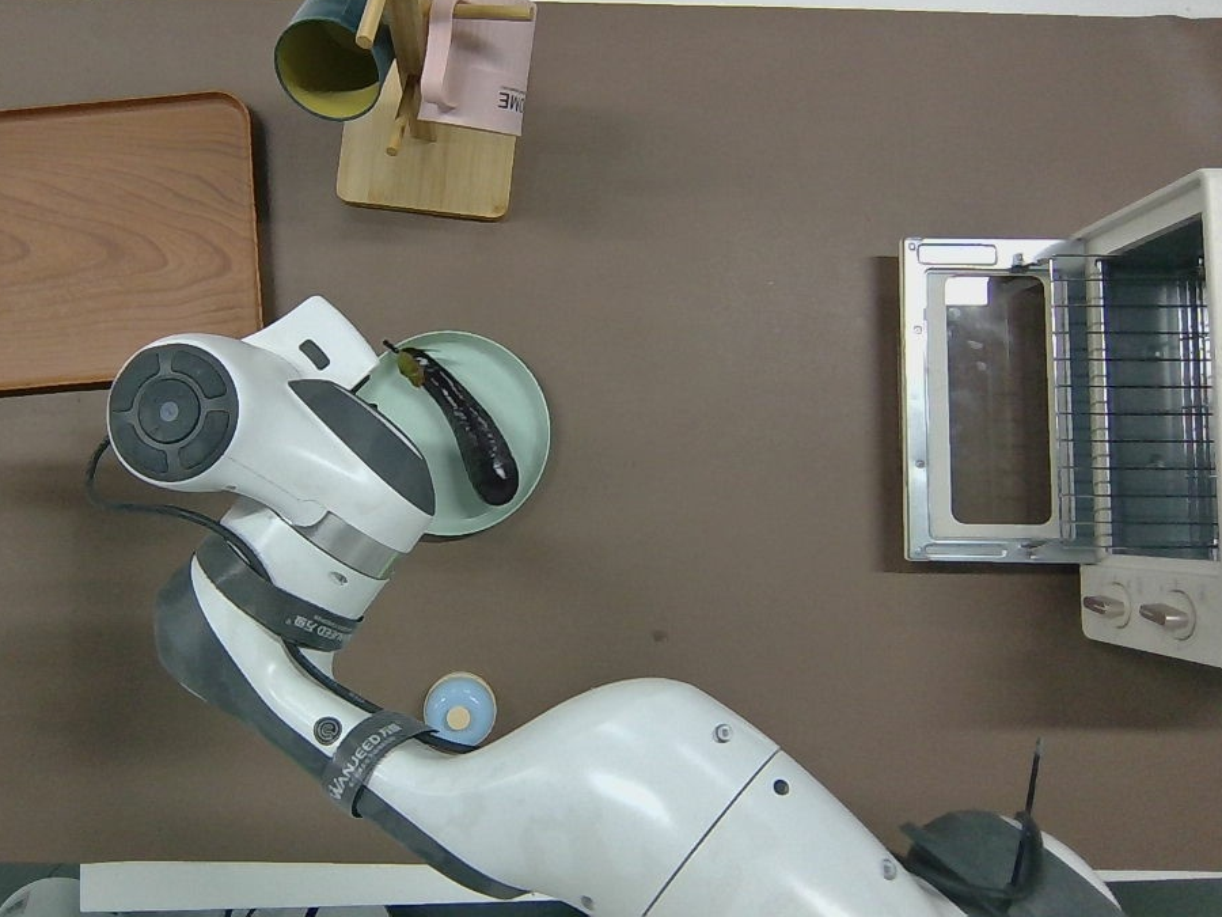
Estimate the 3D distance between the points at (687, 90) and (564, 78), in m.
0.118
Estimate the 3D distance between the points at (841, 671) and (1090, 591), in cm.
22.1
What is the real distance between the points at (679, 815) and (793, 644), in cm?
50.0
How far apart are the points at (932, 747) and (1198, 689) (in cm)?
24.9
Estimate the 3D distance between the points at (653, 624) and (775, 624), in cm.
11.0
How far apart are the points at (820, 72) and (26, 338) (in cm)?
78.2
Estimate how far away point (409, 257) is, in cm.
86.9
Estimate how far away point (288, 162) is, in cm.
87.6
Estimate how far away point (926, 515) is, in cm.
81.0
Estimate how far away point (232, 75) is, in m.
0.883
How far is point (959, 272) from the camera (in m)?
0.843
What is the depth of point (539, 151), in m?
0.876
